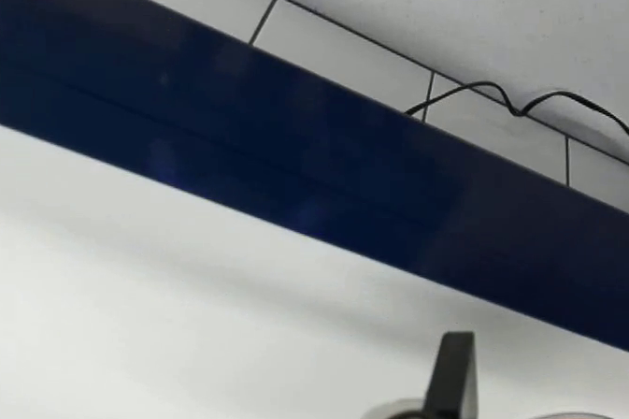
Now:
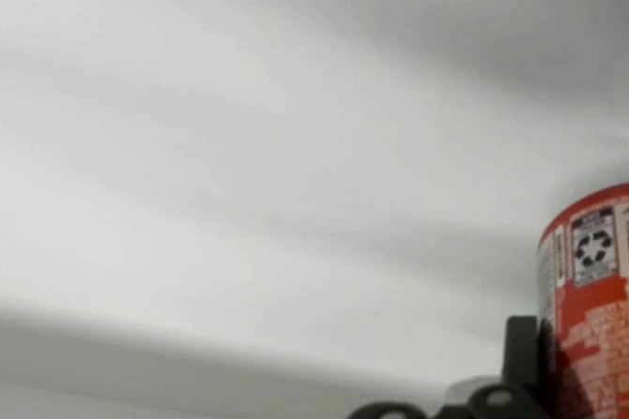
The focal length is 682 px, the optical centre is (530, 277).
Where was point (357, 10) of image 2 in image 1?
[273, 318]
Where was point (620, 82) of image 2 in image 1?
[477, 375]
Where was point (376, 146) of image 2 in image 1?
[278, 396]
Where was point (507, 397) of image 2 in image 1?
on the gripper
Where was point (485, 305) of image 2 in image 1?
out of view
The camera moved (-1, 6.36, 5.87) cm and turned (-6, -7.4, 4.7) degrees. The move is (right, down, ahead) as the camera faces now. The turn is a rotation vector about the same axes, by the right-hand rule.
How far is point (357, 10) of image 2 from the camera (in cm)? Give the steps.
In image 1: (273, 318)
Lens distortion: small
With the camera's turn undone = (273, 318) rotated by (6, 7.4, -4.7) degrees = (371, 263)
Shift in y = 263 - 10 = 253 px
Pixels from centre = 263 - 277 = -14 px
Depth = (focal length * move down - pixels from centre * move ahead) / shift = (682 * 6.36 - (-14) * 5.87) / 253 = (4337.52 - (-82.18)) / 253 = 4419.7 / 253 = 17.5 cm
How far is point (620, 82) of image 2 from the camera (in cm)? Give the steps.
In image 1: (477, 375)
Lens distortion: small
With the camera's turn undone = (477, 375) rotated by (6, 7.4, -4.7) degrees = (570, 303)
Shift in y = 303 - 82 = 221 px
Pixels from centre = 303 - 277 = 26 px
Depth = (focal length * move down - pixels from centre * move ahead) / shift = (682 * 6.36 - 26 * 5.87) / 221 = (4337.52 - 152.62) / 221 = 4184.9 / 221 = 18.9 cm
